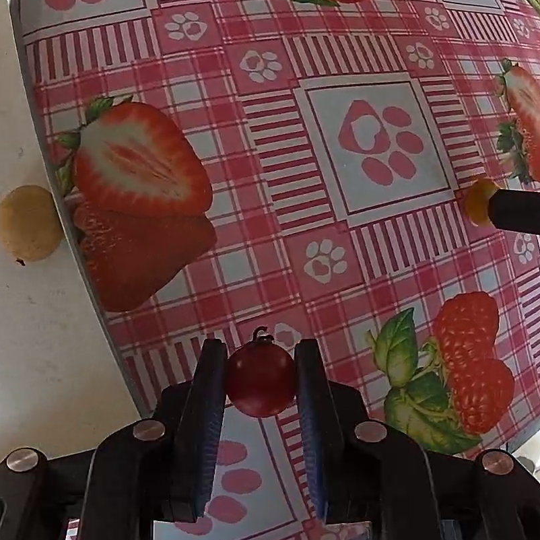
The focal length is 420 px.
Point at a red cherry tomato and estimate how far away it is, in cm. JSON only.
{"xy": [262, 376], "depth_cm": 11.1}
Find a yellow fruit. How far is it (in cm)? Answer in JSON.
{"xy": [27, 218], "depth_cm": 12.7}
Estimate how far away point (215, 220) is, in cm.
16.6
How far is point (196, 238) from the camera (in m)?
0.164
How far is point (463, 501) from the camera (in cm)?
6.1
